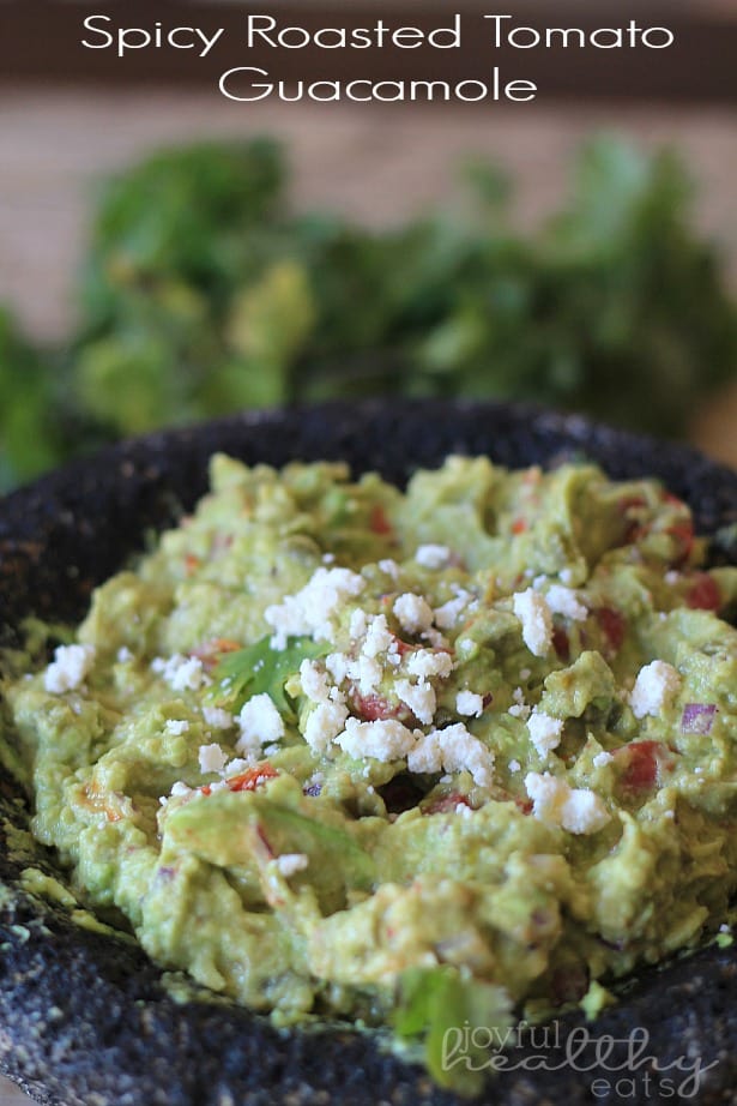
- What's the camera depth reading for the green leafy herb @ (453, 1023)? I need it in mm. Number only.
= 337
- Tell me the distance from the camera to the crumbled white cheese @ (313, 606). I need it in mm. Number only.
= 410
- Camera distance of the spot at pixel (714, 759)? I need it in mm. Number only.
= 387
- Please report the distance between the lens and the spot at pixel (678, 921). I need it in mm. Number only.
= 373
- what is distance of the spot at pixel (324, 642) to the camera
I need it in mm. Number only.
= 406
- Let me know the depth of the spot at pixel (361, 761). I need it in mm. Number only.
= 380
